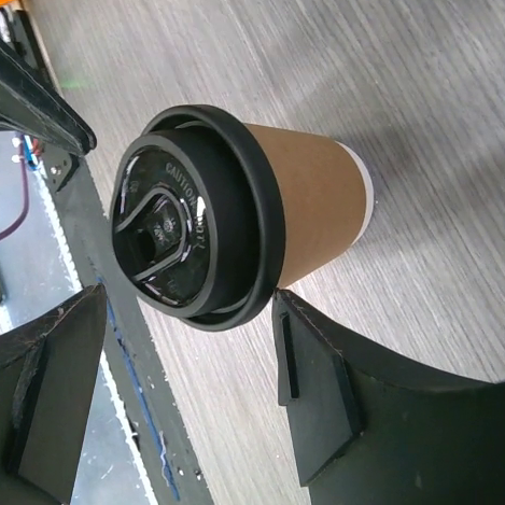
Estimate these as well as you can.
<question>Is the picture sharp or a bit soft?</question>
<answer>A bit soft and grainy</answer>
<question>Looking at this frame, how far are the fingertips from the black lid at (185, 232)? Reply in plain English.</question>
<answer>From the end effector fingertips to the black lid at (185, 232) it is 0.9 inches.</answer>
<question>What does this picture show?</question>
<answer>It shows a lidded takeaway-style paper cup on a grey wood-grained surface, with black gripper fingers close by.</answer>
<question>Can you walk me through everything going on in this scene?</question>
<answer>A brown paper cup with a black lid sits on a grey, wood-grained surface, seen from above at a tilt. Dark gripper fingers reach in from the bottom and left edges. Along the left side, the surface ends at a dark edge, with a blue line running along it and a pale grey area beyond.</answer>
